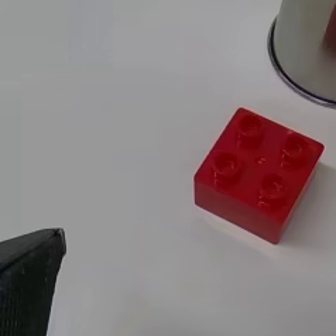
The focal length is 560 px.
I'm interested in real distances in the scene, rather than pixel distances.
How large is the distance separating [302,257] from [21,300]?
12.2 cm

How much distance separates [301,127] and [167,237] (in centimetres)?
6.8

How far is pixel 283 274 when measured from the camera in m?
0.18

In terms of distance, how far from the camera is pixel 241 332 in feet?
0.55

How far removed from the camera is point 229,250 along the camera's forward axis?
7.29 inches

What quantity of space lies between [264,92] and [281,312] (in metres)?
0.09

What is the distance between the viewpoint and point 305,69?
0.21 metres

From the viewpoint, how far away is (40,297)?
9.0 cm

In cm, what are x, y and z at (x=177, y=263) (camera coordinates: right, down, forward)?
(0.3, 3.2, 18.3)

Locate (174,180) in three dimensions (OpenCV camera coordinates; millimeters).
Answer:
(3, 4, 200)

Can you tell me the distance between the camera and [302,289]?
176mm

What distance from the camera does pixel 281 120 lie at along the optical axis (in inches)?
8.40

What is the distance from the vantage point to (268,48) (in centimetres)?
23.1

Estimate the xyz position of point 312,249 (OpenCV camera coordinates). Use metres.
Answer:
(0.049, 0.027, 0.183)

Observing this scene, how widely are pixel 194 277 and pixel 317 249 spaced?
42 millimetres

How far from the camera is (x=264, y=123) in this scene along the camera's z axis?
182 millimetres
